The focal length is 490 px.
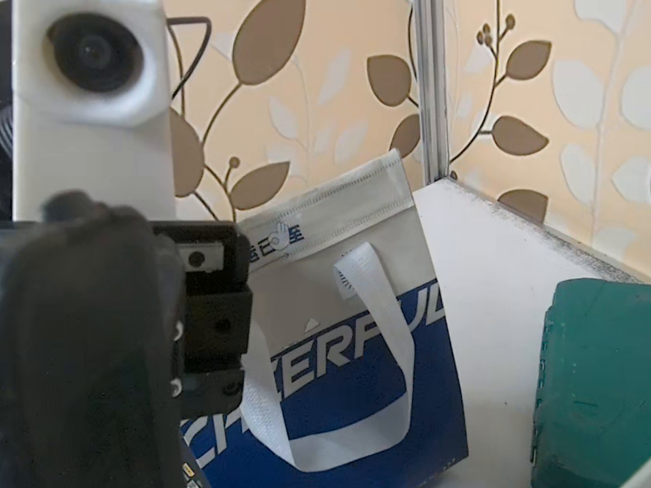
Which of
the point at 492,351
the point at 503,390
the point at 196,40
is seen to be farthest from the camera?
the point at 196,40

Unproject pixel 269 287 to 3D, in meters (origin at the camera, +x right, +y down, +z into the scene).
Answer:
(-0.034, 0.026, 0.299)

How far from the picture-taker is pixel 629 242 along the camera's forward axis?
0.609 metres

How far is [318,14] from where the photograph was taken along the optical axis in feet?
2.453

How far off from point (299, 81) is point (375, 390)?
0.546 m

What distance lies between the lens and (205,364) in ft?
0.615

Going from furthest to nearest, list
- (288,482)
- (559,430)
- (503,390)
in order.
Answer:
(503,390)
(559,430)
(288,482)

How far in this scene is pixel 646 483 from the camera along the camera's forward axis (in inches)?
5.60

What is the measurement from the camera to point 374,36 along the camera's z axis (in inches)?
31.59

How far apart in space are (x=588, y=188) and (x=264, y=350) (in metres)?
0.516

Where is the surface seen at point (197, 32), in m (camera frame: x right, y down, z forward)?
(-0.171, -0.257, 0.679)

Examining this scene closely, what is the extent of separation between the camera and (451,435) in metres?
0.386

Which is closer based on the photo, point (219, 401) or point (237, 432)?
point (219, 401)

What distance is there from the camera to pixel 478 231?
729 mm

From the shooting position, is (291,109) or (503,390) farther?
(291,109)

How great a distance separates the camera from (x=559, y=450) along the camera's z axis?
368 millimetres

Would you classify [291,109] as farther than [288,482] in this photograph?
Yes

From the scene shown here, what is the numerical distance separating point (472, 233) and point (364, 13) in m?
0.348

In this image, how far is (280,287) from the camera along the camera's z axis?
0.990ft

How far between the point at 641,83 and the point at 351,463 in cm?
48.0

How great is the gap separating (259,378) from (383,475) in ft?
0.455

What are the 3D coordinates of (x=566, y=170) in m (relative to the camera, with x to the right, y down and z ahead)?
(0.312, -0.084, 0.664)

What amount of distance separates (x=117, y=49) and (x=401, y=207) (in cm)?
21.0
